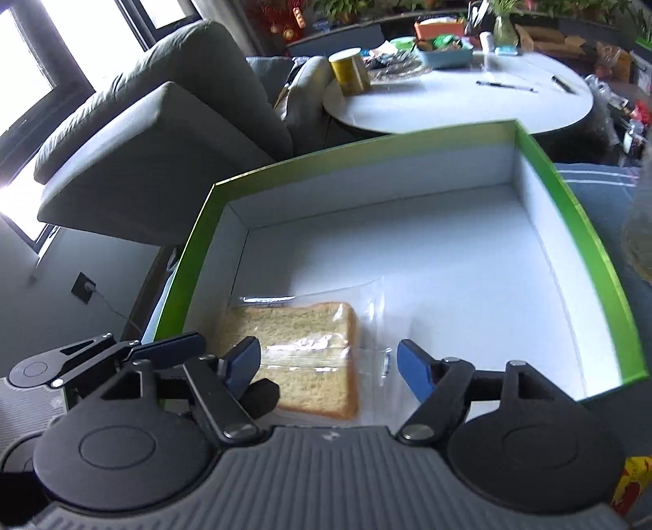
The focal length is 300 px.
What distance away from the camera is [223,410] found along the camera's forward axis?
0.063 meters

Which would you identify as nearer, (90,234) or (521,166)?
(521,166)

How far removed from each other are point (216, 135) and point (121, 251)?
916 millimetres

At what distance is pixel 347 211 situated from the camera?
27.7cm

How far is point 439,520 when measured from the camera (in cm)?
3.3

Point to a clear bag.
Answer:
[310, 354]

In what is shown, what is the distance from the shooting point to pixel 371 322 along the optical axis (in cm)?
20.1

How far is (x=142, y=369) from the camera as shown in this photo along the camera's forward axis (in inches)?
2.91

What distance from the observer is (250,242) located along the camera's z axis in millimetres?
298

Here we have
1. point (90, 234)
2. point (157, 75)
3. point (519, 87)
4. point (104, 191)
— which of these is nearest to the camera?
point (157, 75)

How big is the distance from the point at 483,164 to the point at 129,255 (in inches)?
49.87

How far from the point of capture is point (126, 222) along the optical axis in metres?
0.618

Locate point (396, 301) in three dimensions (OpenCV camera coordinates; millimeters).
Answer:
(47, 20, 206)

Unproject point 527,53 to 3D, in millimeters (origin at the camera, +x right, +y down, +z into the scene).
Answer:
(639, -702, 622)

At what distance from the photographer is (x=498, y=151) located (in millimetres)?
209

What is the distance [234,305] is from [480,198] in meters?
0.234

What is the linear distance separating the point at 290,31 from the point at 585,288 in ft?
7.636

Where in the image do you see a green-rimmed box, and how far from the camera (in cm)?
(366, 142), 22.3 cm

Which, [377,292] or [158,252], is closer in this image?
[377,292]
